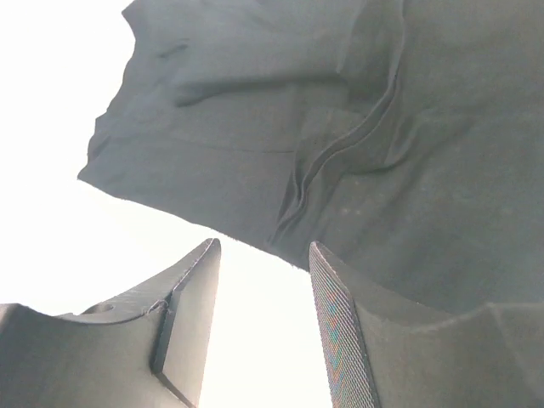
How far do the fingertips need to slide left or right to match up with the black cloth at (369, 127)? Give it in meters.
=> right: 0.078 m
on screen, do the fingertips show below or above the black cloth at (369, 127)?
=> below
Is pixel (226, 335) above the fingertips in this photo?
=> no
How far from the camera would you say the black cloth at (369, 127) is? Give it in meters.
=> about 0.248 m
